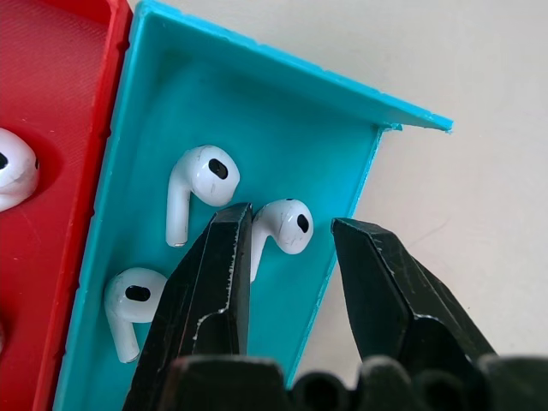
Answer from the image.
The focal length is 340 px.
### Out of the teal tray at <257, 95> and pixel <304, 80>, which is closer in?
1: the teal tray at <257, 95>
2: pixel <304, 80>
2

### need distance pixel <279, 163> to the teal tray at <257, 95>
1: 4.5 cm
2: 2.1 cm
2

### Where along the depth axis is pixel <398, 49>, counting from the camera?
1: 10.4 cm
2: 4.4 cm
3: 6.8 cm
1

### Find the depth of pixel <279, 163>.
1: 10.2 cm
2: 40.1 cm
3: 20.2 cm
1

### How far back from the lens is pixel <214, 276>?
1: 13.6 cm
2: 6.5 cm
2

### Distance from pixel <533, 272> to pixel <398, 49>?
1: 6.0 cm
2: 11.2 cm
3: 3.2 cm
2

### Which object, pixel <85, 317> or pixel <533, 272>, has more distance to the camera?
1: pixel <85, 317>
2: pixel <533, 272>
2

### How far away from the viewer does pixel <187, 244> sit?
1: 10.2 cm
2: 7.0 cm
1

